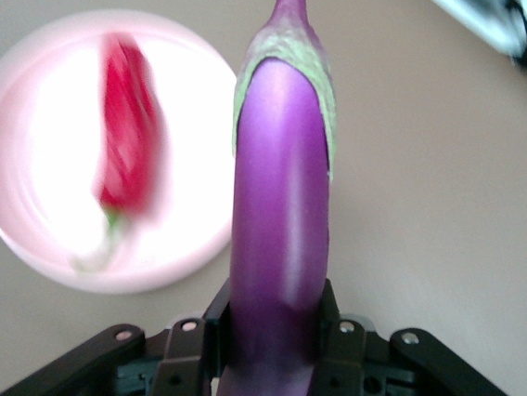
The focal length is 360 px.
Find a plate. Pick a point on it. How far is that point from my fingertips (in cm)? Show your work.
Where the fingertips would meet: pixel (277, 313), depth ≈ 16.4 cm
Plate: pixel (52, 219), depth ≈ 26.1 cm
Forward = object depth − fingertip depth = 26.1 − 16.4 = 9.7 cm
Right of the fingertips ≈ -17.1 cm
Down from the fingertips ≈ -3.1 cm
Distance = √(forward² + right² + down²) = √(9.7² + (-17.1)² + (-3.1)²) = 19.9 cm
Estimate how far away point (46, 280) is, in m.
0.261
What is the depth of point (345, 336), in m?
0.112
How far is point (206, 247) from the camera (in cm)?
26.9
